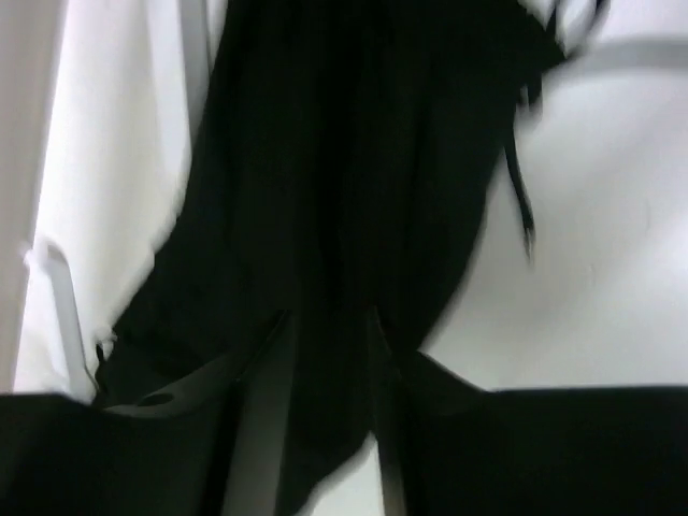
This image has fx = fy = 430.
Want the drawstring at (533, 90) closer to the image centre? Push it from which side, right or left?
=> right
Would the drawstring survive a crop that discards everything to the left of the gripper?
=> yes
